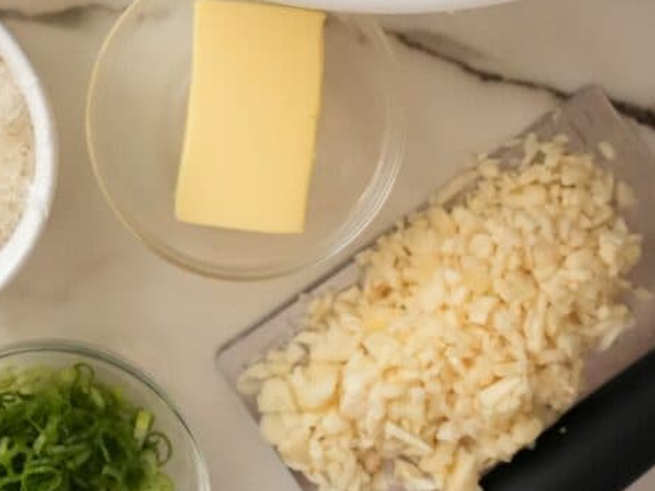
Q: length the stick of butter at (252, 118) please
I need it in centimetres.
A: 6.4 cm
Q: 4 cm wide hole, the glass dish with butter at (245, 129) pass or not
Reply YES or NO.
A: NO
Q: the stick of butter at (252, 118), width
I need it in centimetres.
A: 3.6 cm
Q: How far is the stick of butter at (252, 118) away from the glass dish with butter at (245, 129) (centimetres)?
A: 0.4 cm
